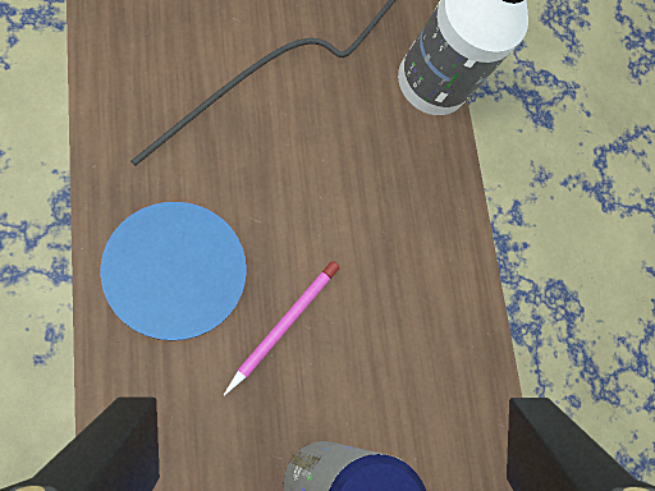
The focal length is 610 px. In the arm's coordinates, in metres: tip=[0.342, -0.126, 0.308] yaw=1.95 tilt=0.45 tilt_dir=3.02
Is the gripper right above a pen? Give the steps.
Pen: pixel (283, 325)
Going straight down, the gripper lands at: (228, 417)
Gap right in the picture ≈ 0.035 m
Gap up in the picture ≈ 0.063 m
Picture right, in the arm's axes = (cos(yaw), sin(yaw)) = (cos(1.95), sin(1.95)) = (-0.370, 0.929)
Picture up, in the arm's axes = (-sin(yaw), cos(yaw)) = (-0.929, -0.370)
Move = gap right × picture right + gap up × picture up = 0.035 × (-0.370, 0.929) + 0.063 × (-0.929, -0.370) = (-0.071, 0.009) m
New position = tip + move = (0.342, -0.126) + (-0.071, 0.009) = (0.271, -0.117) m
Distance to move = √((-0.071)² + 0.009²) = 0.072 m
Lined up (within 0.02 m)? 0.072 ≥ 0.02, so no
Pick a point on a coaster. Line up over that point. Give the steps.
Coaster: pixel (173, 271)
Going straight down, the gripper lands at: (228, 417)
Gap right in the picture ≈ -0.043 m
Gap up in the picture ≈ 0.098 m
Picture right, in the arm's axes = (cos(yaw), sin(yaw)) = (cos(1.95), sin(1.95)) = (-0.370, 0.929)
Picture up, in the arm's axes = (-sin(yaw), cos(yaw)) = (-0.929, -0.370)
Move = gap right × picture right + gap up × picture up = -0.043 × (-0.370, 0.929) + 0.098 × (-0.929, -0.370) = (-0.075, -0.076) m
New position = tip + move = (0.342, -0.126) + (-0.075, -0.076) = (0.267, -0.202) m
Distance to move = √((-0.075)² + (-0.076)²) = 0.107 m
Lined up already (within 0.02 m)? 0.107 ≥ 0.02, so no
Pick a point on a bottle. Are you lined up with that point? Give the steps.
Bottle: pixel (459, 51)
Going straight down, the gripper lands at: (228, 417)
Gap right in the picture ≈ 0.143 m
Gap up in the picture ≈ 0.248 m
Picture right, in the arm's axes = (cos(yaw), sin(yaw)) = (cos(1.95), sin(1.95)) = (-0.370, 0.929)
Picture up, in the arm's axes = (-sin(yaw), cos(yaw)) = (-0.929, -0.370)
Move = gap right × picture right + gap up × picture up = 0.143 × (-0.370, 0.929) + 0.248 × (-0.929, -0.370) = (-0.283, 0.041) m
New position = tip + move = (0.342, -0.126) + (-0.283, 0.041) = (0.059, -0.085) m
Distance to move = √((-0.283)² + 0.041²) = 0.286 m
Lined up (within 0.02 m)? 0.286 ≥ 0.02, so no
